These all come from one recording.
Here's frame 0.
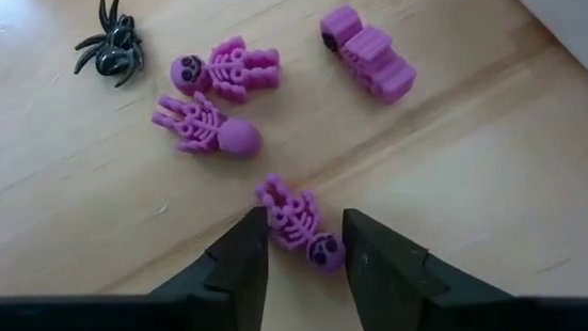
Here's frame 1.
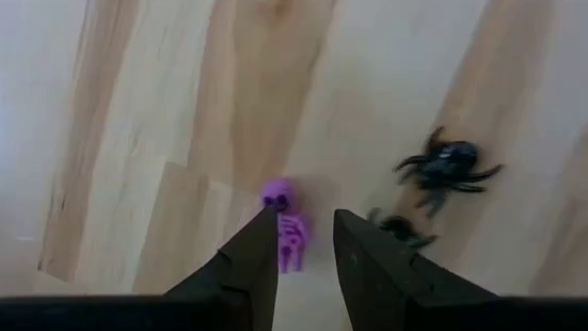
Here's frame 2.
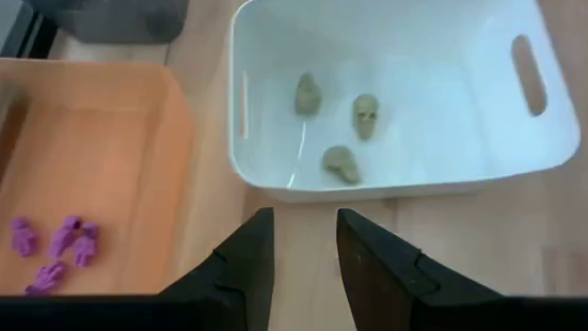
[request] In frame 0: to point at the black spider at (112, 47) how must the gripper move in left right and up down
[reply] Left: 67 mm, then up: 52 mm
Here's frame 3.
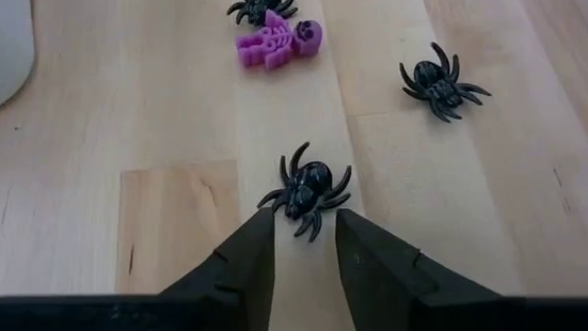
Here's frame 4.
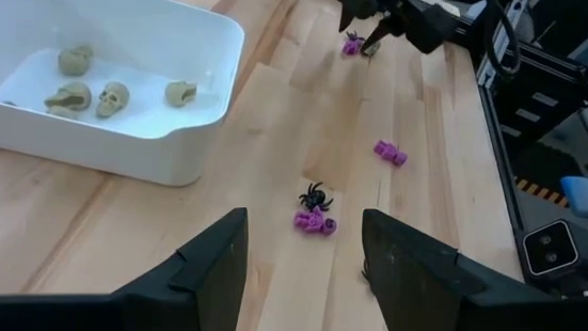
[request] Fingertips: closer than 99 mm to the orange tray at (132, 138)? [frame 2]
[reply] No
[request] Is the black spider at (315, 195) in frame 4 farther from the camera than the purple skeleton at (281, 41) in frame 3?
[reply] Yes
